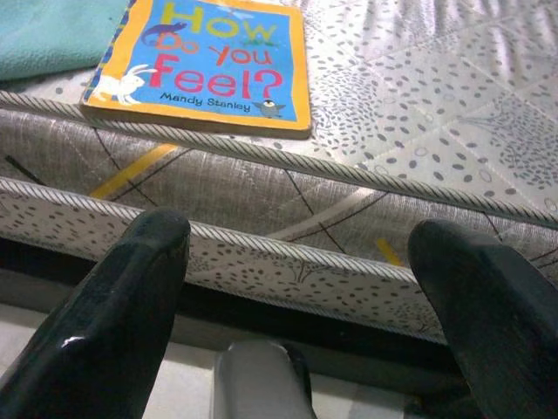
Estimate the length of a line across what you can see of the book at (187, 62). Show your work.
Physical size ≈ 17.2 cm
Opposite edges: (104, 55), (306, 72)
Size in pixels = √((306 − 104)² + (72 − 55)²) = 203 px
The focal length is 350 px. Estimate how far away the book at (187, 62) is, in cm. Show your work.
Depth = focal length × physical size ÷ size in pixels = 350 × 17.2 ÷ 203 = 29.7 cm
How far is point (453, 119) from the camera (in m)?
0.307
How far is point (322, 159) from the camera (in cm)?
27.1
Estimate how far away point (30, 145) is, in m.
0.283
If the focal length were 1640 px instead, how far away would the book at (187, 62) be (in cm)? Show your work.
Depth = focal length × physical size ÷ size in pixels = 1640 × 17.2 ÷ 203 = 139.0 cm
